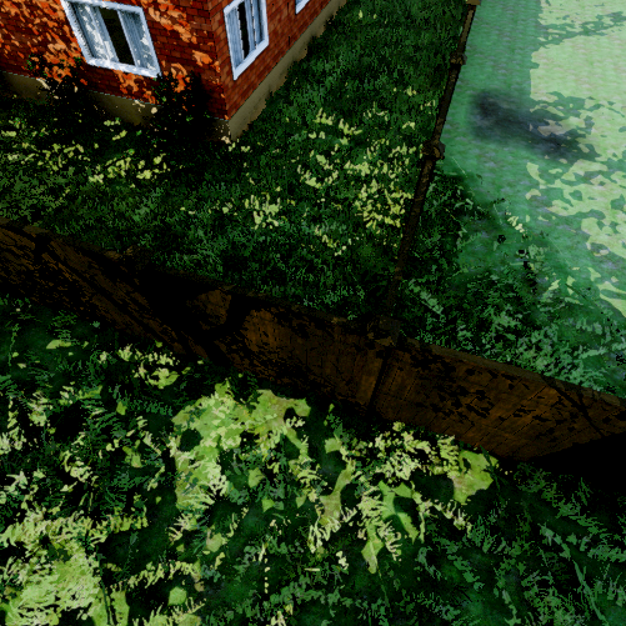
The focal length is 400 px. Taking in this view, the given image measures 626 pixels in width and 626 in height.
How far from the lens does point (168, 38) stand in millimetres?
8037

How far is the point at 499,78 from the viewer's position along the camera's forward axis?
1199 cm

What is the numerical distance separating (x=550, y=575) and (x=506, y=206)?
6.94 m

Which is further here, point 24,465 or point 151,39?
point 151,39

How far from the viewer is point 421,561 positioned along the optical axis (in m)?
5.21

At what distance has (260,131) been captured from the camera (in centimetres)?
1025

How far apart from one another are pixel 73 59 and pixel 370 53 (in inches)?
340

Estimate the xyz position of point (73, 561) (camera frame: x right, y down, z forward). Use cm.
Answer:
(-288, 297, 509)

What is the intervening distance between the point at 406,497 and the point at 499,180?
7515 mm

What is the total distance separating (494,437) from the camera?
216 inches

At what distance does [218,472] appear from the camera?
19.2ft

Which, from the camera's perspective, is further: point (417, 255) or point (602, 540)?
point (417, 255)

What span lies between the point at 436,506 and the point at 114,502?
4288 mm

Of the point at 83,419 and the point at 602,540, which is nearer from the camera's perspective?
the point at 602,540

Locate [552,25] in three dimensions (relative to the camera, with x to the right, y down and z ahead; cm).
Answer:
(905, -1085, 1417)

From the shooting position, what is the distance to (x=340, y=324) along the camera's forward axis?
4.40 metres

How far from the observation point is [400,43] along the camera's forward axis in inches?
494

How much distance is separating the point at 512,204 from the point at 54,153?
1091cm

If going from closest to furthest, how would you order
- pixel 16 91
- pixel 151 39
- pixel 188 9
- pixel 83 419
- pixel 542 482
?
pixel 542 482 → pixel 83 419 → pixel 188 9 → pixel 151 39 → pixel 16 91

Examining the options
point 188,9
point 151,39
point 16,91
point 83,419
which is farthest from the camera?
point 16,91

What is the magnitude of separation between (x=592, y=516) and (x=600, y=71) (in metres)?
13.7

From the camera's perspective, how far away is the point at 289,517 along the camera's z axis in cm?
554

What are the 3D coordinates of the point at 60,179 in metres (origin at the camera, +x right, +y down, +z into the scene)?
(-5.62, -3.01, 8.89)
